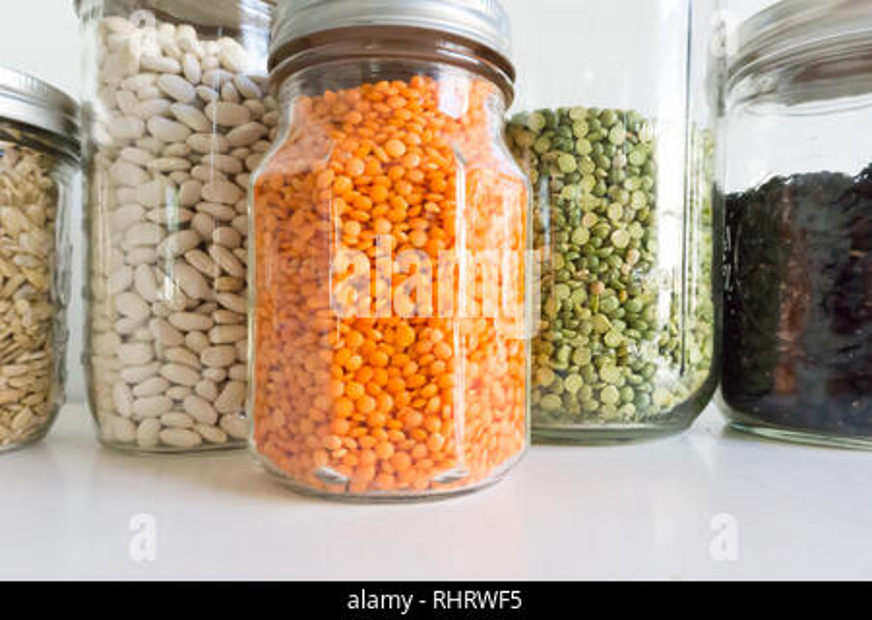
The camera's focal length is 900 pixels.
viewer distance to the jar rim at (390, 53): 26.5 cm.
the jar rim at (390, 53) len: 7.0 cm.
